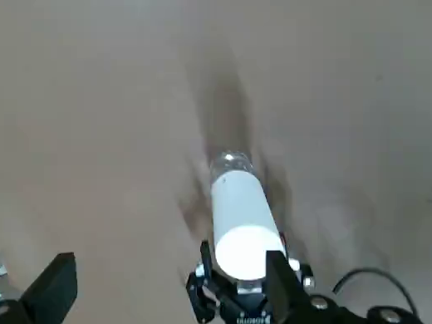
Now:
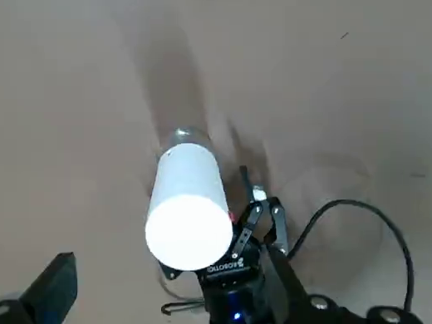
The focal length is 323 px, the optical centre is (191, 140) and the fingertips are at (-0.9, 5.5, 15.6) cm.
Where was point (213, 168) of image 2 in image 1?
[263, 198]
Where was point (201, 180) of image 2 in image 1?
[256, 212]
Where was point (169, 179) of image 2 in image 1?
[229, 209]
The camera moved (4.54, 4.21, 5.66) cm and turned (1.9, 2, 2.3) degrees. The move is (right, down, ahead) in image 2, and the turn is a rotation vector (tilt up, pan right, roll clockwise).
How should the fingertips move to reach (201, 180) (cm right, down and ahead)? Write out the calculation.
Match in image 1: (256, 212)
Lens distortion: small
With the camera's turn undone = (256, 212) rotated by (-1.9, -2, -2.3) degrees = (248, 220)
Parallax in x = 248 − 201 = 47 px
Pixels from centre = 248 − 191 = 57 px
Depth = (focal length × move right − pixels from centre × move ahead) / parallax = (323 × 4.54 − 57 × 5.66) / 47 = (1466.42 − 322.62) / 47 = 1143.8 / 47 = 24.3 cm
Right of the camera = (x − centre x) × depth / focal length = (201 − 191) × 24.3 / 323 = 0.8 cm
Down from the camera = (y − centre y) × depth / focal length = (180 − 140) × 24.3 / 323 = 3.0 cm
Offset = (right, down, depth) − fingertips = (0.8, 3.0, 24.3) − (-0.9, 5.5, 15.6) = (1.7, -2.5, 8.7) cm
Between the fingers? no
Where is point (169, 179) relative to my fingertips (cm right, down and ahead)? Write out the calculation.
Match in image 1: (229, 209)
Lens distortion: small
With the camera's turn undone = (229, 209) rotated by (-1.9, -2, -2.3) degrees = (221, 219)
Parallax in x = 221 − 169 = 52 px
Pixels from centre = 221 − 191 = 30 px
Depth = (focal length × move right − pixels from centre × move ahead) / parallax = (323 × 4.54 − 30 × 5.66) / 52 = (1466.42 − 169.8) / 52 = 1296.62 / 52 = 24.9 cm
Right of the camera = (x − centre x) × depth / focal length = (169 − 191) × 24.9 / 323 = -1.7 cm
Down from the camera = (y − centre y) × depth / focal length = (179 − 140) × 24.9 / 323 = 3.0 cm
Offset = (right, down, depth) − fingertips = (-1.7, 3.0, 24.9) − (-0.9, 5.5, 15.6) = (-0.8, -2.5, 9.3) cm
Between the fingers? no
